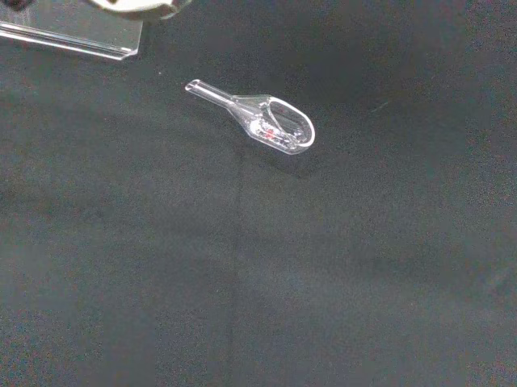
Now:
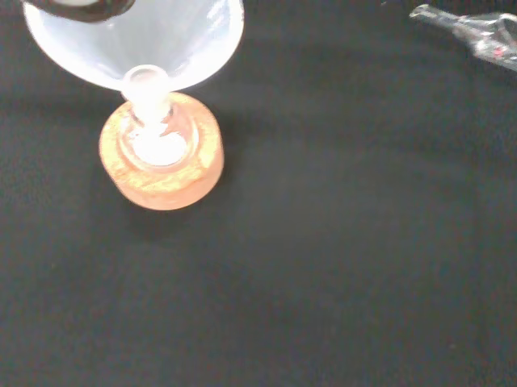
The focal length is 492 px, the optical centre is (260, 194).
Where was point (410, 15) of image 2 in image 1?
[186, 89]
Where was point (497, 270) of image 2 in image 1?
[254, 369]
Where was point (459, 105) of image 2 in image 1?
[228, 185]
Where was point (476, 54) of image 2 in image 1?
[249, 134]
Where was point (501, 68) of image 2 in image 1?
[272, 149]
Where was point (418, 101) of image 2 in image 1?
[187, 178]
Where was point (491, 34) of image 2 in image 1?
[262, 115]
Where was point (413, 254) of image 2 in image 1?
[163, 356]
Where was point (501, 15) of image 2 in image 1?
[270, 98]
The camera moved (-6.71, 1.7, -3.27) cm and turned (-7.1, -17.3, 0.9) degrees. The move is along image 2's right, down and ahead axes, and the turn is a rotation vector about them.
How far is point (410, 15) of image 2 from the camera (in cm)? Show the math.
Match in image 1: (186, 89)
Lens distortion: small
With the camera's turn undone = (186, 89) rotated by (7.1, 17.3, -0.9) degrees = (334, 23)
Shift in x = 334 − 410 = -76 px
Pixels from centre = 334 − 260 = 74 px
Depth = (focal length × move right − pixels from centre × move ahead) ÷ shift = (492 × (-6.71) − 74 × (-3.27)) ÷ (-76) = (-3301.32 − (-241.98)) ÷ (-76) = -3059.34 ÷ (-76) = 40.3 cm
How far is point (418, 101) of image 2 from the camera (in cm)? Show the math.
Match in image 1: (187, 178)
Lens distortion: small
With the camera's turn undone = (187, 178) rotated by (7.1, 17.3, -0.9) degrees = (336, 116)
Shift in x = 336 − 418 = -82 px
Pixels from centre = 336 − 260 = 76 px
Depth = (focal length × move right − pixels from centre × move ahead) ÷ shift = (492 × (-6.71) − 76 × (-3.27)) ÷ (-82) = (-3301.32 − (-248.52)) ÷ (-82) = -3052.8 ÷ (-82) = 37.2 cm
